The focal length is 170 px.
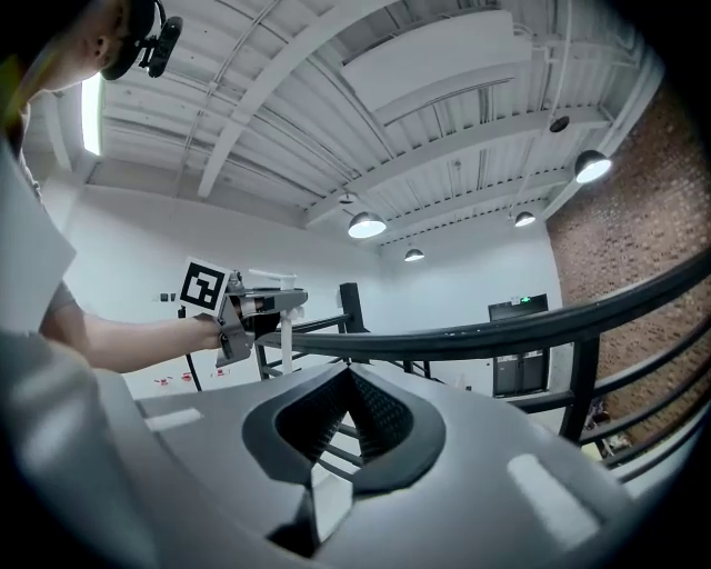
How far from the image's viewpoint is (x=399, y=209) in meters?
3.676

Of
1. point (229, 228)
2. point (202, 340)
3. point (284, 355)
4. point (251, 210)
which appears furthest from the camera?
point (251, 210)

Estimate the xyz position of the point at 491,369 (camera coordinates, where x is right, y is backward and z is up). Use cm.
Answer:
(428.7, -388.1, -276.4)

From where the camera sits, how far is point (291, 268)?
2833 millimetres

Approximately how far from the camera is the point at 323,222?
12.188ft

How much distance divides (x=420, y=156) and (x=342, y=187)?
4.359 ft

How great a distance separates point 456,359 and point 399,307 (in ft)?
18.223

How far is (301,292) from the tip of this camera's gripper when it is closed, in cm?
18.5

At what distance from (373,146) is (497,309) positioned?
17.707ft

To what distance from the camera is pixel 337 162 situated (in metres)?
2.109

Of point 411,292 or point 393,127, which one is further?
point 411,292

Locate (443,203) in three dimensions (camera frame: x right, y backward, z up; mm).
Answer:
(2142, -3415, 1747)

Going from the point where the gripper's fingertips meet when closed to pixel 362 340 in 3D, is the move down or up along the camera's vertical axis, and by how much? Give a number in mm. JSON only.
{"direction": "down", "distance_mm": 136}

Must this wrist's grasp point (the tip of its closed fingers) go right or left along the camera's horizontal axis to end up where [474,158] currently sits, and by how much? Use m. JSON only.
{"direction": "right", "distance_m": 2.055}

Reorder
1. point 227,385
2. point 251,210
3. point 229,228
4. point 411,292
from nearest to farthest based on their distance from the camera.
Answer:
point 227,385, point 229,228, point 251,210, point 411,292

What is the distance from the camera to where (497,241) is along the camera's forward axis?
3.966m

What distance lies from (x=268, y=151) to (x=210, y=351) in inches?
101.35

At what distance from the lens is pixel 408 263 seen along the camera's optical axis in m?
5.549

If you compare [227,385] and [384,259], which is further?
[384,259]

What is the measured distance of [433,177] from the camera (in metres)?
2.591

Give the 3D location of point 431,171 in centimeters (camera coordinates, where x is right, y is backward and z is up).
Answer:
(137.9, -243.7, 185.0)

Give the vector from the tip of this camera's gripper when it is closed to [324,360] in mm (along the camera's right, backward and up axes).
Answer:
(-512, -2978, -1546)

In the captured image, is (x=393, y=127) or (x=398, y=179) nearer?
(x=393, y=127)

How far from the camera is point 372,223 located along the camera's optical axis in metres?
2.129

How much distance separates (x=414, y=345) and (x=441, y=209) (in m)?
4.023

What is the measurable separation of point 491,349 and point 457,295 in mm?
5235

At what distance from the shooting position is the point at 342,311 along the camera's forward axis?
12.305 feet
